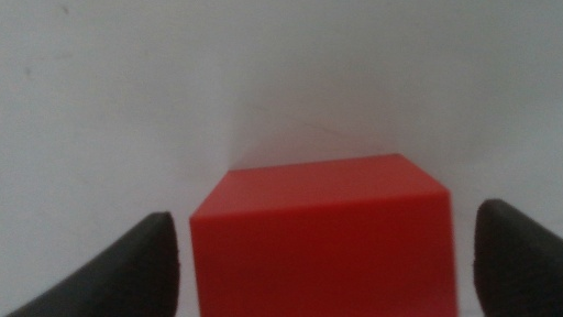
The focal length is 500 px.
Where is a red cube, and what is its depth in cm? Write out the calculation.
Location: (320, 246)
Edges: (192, 236), (451, 236)
Size in pixels = 451 − 192 = 259 px
True size ≈ 5.6 cm
Depth = focal length × true size / size in pixels = 500 × 5.6 / 259 = 10.8 cm
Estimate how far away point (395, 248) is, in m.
0.105
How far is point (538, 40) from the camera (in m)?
0.149
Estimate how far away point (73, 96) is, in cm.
14.5
